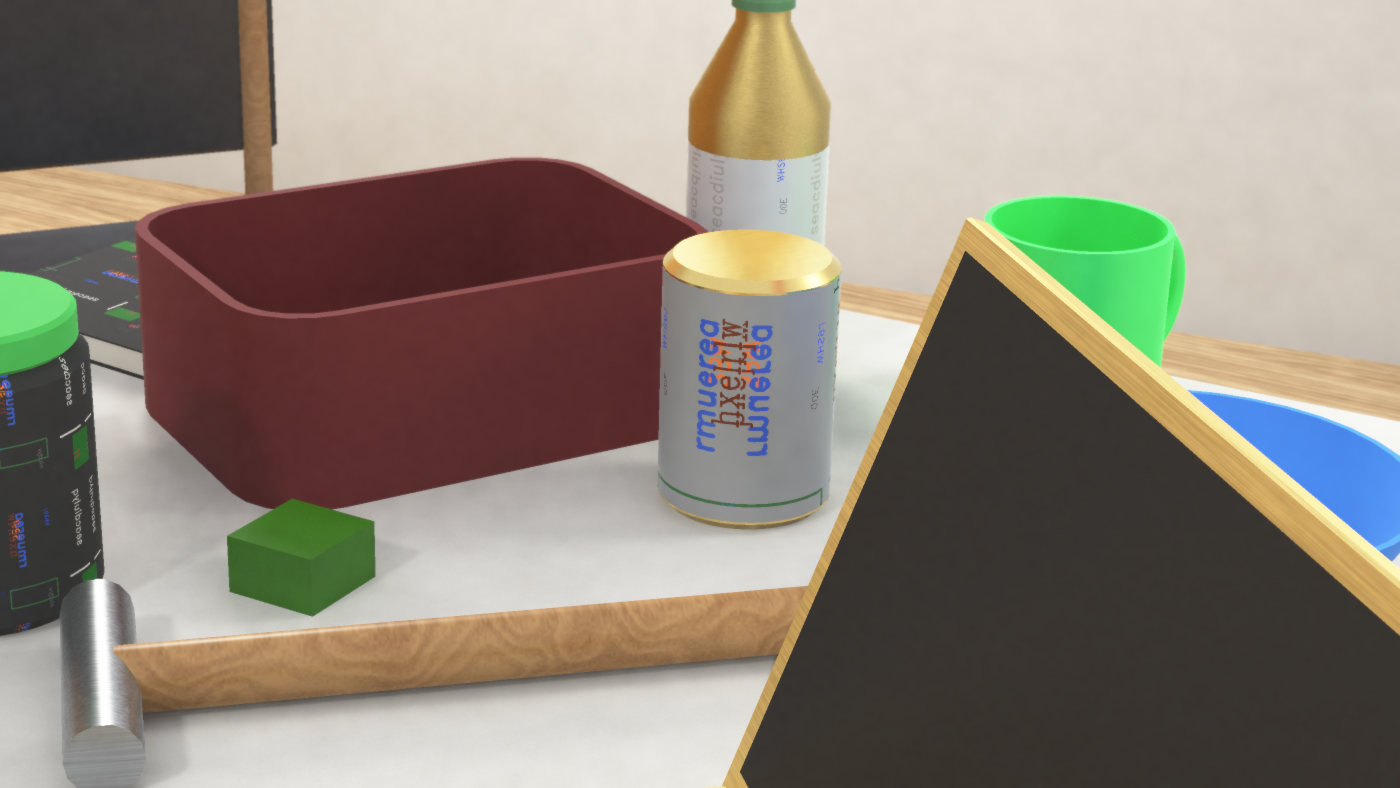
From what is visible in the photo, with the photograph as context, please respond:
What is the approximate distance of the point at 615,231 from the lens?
3.896 ft

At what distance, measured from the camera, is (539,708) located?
882mm

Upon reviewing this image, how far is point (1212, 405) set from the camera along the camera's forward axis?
104.0 centimetres

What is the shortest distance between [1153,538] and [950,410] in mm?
128

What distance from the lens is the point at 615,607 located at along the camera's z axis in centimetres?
90.2

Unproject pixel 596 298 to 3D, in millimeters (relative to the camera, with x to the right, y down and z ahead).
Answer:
(-45, -42, 1070)

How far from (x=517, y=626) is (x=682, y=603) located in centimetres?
6.2

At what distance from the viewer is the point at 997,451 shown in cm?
70.4

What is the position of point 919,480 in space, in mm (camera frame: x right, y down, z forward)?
(66, 26, 743)

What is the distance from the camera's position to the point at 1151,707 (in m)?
0.60

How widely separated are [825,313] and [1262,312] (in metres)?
2.62

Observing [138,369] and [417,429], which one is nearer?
[417,429]

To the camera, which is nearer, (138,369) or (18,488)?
(18,488)

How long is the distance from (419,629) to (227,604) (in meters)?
0.11

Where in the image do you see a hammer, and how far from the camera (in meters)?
[368, 659], 0.874 meters

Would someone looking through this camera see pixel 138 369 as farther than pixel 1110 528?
Yes

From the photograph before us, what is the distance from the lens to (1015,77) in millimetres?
3524

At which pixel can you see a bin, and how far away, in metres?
(409, 358), 1.029 metres

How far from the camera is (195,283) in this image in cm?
103.9
